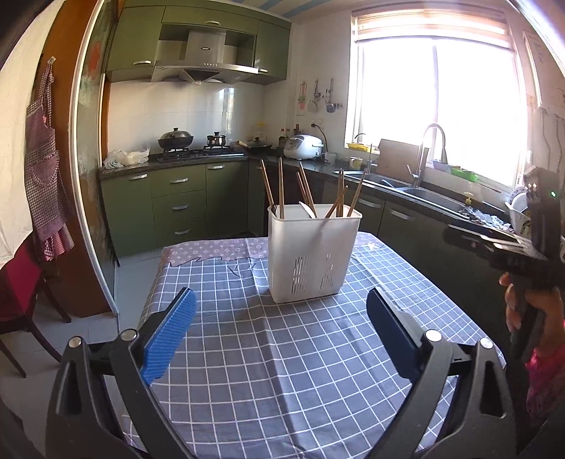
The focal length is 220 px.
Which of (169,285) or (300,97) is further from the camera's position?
(300,97)

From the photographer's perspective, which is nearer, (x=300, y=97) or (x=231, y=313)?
(x=231, y=313)

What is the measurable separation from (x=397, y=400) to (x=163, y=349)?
287 millimetres

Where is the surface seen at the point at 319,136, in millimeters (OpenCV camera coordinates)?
(352, -867, 1845)

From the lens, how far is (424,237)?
2.567 feet

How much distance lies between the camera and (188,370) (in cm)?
22.4

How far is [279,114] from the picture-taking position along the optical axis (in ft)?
6.808

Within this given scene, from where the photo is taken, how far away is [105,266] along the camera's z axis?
3.515ft

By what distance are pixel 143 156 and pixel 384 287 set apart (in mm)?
1893

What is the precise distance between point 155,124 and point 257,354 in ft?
7.105

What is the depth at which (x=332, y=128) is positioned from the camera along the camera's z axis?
1.708 meters

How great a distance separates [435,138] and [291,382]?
1.598 m

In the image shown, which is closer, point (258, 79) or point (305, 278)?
point (305, 278)

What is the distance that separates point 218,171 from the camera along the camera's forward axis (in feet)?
5.609

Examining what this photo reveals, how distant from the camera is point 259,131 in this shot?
7.637 ft

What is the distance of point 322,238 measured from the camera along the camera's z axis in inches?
12.66

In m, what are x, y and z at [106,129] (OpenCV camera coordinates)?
(-1.562, -0.916, 1.312)
